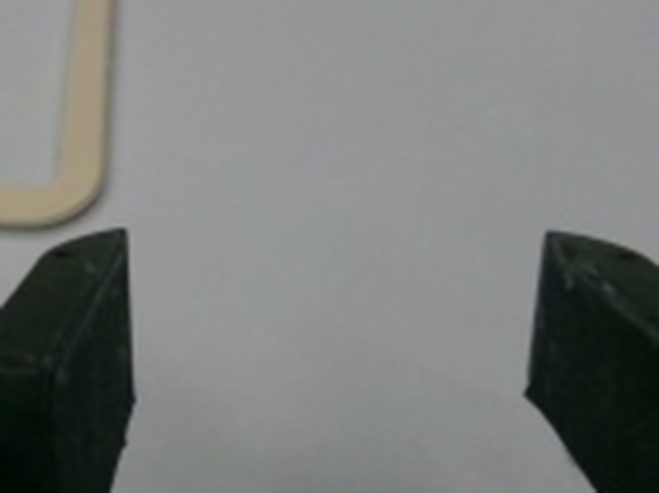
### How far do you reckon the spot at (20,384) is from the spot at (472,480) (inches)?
The direct distance between the spot at (20,384) and the spot at (472,480) works out to 4.7 in.

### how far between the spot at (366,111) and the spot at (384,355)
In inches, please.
A string stretched from the spot at (366,111) to the spot at (384,355) would measure 3.3 in.

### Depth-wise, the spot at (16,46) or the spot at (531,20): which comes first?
Between the spot at (531,20) and the spot at (16,46), the nearer to the camera turns out to be the spot at (16,46).

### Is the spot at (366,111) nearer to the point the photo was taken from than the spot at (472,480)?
No

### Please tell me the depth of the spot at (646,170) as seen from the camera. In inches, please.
The depth of the spot at (646,170) is 9.2 in.

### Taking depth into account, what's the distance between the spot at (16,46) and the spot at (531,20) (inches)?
The straight-line distance between the spot at (16,46) and the spot at (531,20) is 6.8 in.

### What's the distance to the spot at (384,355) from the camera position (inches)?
Measured from the camera, the spot at (384,355) is 7.2 in away.

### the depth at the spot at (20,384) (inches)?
The photo places the spot at (20,384) at a depth of 2.6 in.

